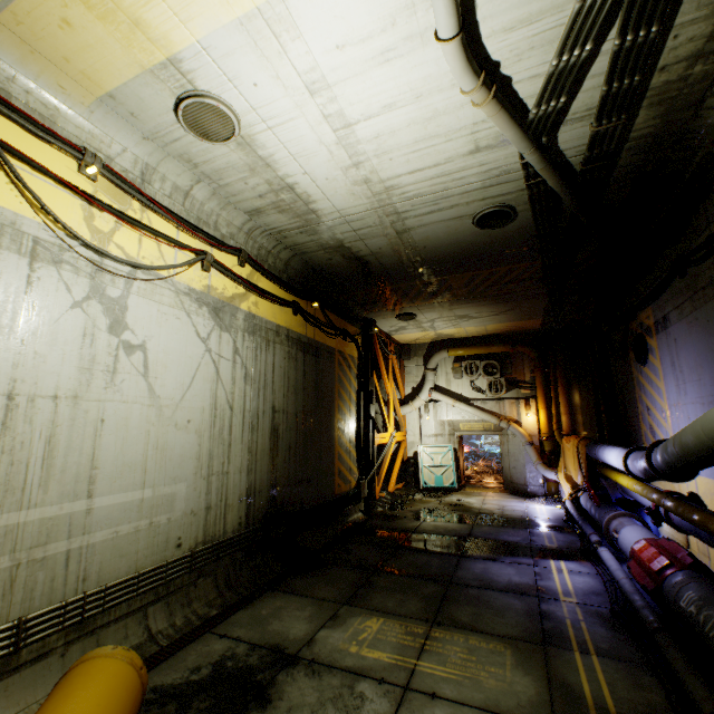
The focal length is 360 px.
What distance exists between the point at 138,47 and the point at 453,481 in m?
16.6

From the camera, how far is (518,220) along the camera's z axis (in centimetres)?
752

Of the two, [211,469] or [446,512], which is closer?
[211,469]

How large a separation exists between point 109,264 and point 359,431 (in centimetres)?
913

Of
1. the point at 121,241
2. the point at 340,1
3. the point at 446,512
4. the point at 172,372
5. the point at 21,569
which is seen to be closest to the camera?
the point at 340,1

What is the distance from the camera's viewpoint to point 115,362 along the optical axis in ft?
16.4

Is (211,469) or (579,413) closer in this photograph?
(211,469)

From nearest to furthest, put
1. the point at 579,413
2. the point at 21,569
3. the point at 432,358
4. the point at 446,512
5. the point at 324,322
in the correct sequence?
the point at 21,569, the point at 324,322, the point at 446,512, the point at 579,413, the point at 432,358

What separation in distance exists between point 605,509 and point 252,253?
10958 millimetres

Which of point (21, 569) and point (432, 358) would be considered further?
point (432, 358)

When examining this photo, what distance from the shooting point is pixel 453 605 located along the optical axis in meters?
5.93

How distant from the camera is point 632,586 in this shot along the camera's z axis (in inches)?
230

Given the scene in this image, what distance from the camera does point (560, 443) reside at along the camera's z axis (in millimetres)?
14281

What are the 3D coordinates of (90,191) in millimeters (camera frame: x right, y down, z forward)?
(-3630, -2260, 4871)

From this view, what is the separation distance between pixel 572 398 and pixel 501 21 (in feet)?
46.5

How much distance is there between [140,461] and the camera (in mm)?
5188

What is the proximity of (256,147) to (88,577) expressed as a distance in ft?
20.7

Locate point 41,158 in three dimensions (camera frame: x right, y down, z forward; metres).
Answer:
(-3.86, -2.42, 4.37)

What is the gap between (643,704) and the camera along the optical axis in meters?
3.79

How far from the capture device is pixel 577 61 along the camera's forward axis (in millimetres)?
4137

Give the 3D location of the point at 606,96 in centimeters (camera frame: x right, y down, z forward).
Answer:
(319, -333, 456)

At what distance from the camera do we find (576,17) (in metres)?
3.64

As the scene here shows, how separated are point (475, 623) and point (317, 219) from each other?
300 inches
